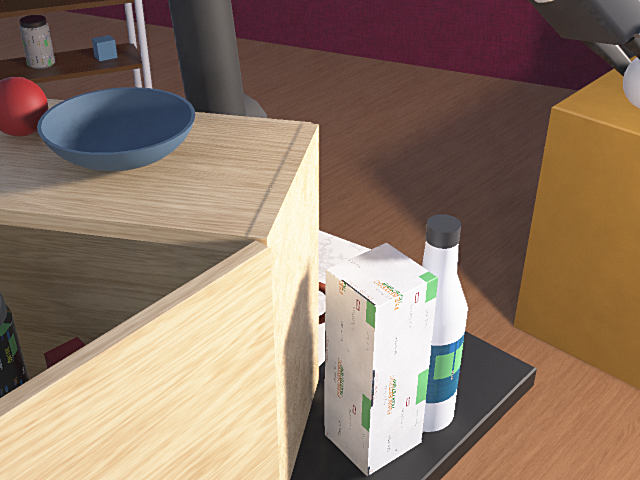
The estimated depth of the box at x=377, y=354 from the camera is 69.6 cm.
Along the camera's viewing axis, the bowl at x=117, y=127 is 69.7 cm out.
The point at x=74, y=369 lies at roughly 45.8 cm from the camera.
The straight-line distance between the point at x=316, y=191 and the box at x=377, y=354 is 15.8 cm.
The distance between the lens and the point at x=516, y=373 is 89.8 cm.
